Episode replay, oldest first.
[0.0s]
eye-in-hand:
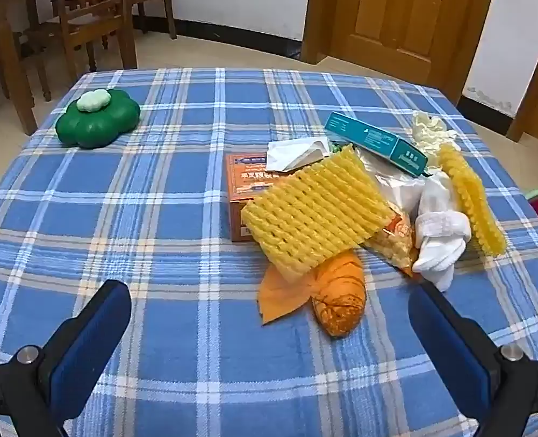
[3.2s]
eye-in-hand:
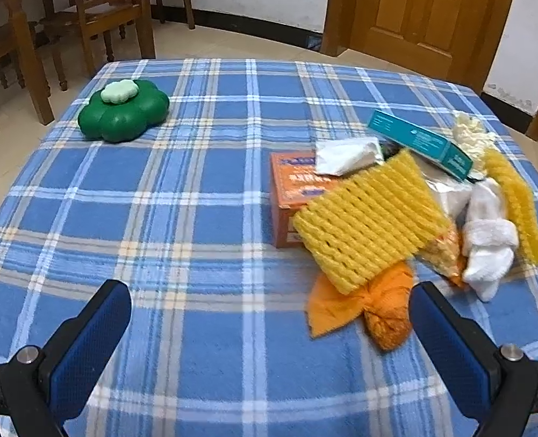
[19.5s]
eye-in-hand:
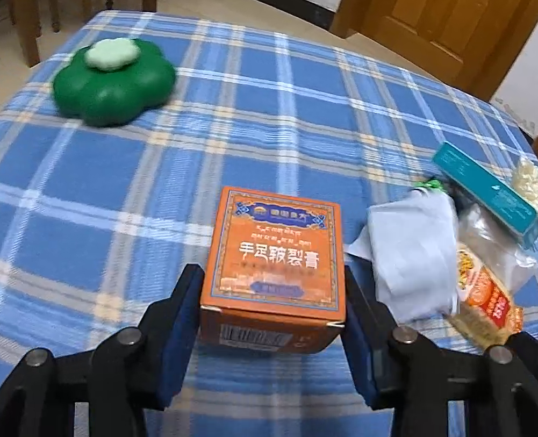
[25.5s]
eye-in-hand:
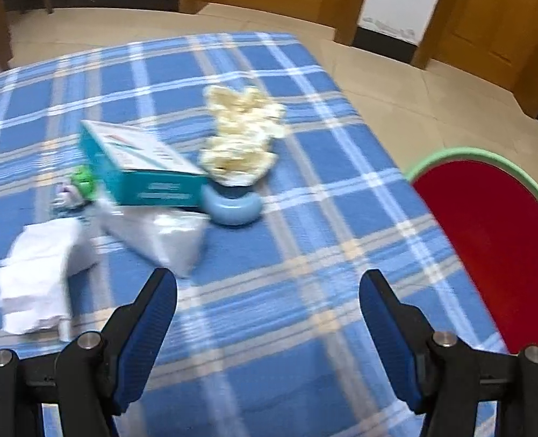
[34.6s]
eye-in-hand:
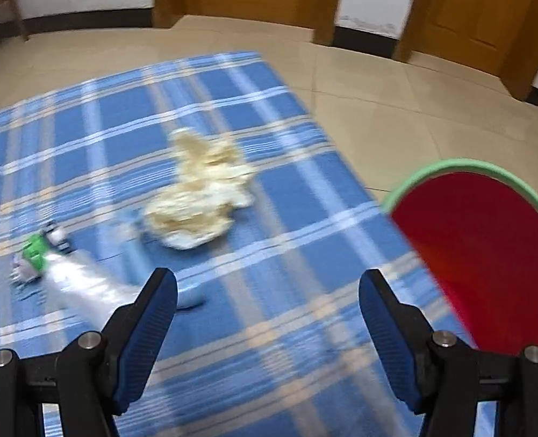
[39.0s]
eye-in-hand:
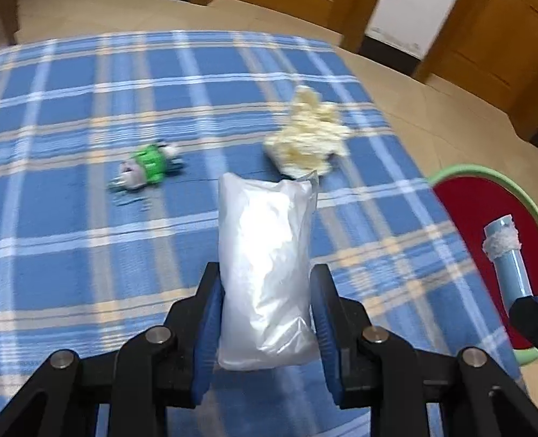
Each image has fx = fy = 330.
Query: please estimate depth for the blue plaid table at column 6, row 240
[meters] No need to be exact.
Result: 0.16 m
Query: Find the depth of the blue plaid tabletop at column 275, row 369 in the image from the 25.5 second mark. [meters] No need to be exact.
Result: 0.16 m
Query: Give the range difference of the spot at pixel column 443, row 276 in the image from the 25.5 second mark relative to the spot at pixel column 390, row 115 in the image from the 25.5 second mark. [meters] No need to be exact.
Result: -1.06 m
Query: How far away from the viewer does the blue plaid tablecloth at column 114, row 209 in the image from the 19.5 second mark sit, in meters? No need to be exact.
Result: 0.17 m
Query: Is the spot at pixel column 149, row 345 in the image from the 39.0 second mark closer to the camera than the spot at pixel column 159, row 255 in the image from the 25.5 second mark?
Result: Yes
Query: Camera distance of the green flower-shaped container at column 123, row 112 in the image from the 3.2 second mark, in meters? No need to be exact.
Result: 0.28 m
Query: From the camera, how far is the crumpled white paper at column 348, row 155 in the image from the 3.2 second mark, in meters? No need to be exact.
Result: 0.20 m
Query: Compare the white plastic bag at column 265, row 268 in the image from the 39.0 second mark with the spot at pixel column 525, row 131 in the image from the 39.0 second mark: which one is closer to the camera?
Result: The white plastic bag at column 265, row 268 in the image from the 39.0 second mark
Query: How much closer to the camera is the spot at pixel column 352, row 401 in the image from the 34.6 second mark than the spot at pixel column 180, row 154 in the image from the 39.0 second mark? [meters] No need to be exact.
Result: 0.08 m
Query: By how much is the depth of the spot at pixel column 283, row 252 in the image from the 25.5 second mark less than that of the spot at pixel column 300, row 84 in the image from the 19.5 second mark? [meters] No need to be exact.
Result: 0.07 m
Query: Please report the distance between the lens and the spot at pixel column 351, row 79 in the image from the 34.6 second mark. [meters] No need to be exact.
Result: 1.38 m
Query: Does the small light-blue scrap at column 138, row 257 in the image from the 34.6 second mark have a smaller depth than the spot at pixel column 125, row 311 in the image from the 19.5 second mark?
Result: No
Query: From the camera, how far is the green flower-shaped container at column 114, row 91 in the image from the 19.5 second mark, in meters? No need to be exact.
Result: 0.19 m
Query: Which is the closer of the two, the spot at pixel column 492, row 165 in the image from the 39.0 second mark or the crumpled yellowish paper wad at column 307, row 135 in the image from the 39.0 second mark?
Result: The crumpled yellowish paper wad at column 307, row 135 in the image from the 39.0 second mark
